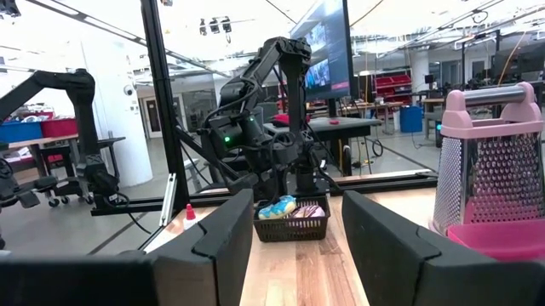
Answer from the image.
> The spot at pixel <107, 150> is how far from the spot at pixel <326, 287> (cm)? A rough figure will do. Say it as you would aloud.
Four hundred one centimetres.
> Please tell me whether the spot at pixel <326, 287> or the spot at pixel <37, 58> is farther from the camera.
The spot at pixel <37, 58>.
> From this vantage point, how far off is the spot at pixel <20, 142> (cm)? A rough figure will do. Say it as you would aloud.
Three hundred nine centimetres.
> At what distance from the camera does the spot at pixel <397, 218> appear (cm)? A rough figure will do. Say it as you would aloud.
Eight centimetres.
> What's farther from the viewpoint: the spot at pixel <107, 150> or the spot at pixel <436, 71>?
The spot at pixel <436, 71>.
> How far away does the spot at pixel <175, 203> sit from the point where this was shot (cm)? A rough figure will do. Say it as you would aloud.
Seventy-eight centimetres.
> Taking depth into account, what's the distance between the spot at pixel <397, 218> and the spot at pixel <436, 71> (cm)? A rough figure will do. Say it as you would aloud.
Five hundred ninety-six centimetres.
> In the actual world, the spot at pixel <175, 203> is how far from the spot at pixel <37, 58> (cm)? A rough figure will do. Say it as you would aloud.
Four hundred twenty-two centimetres.
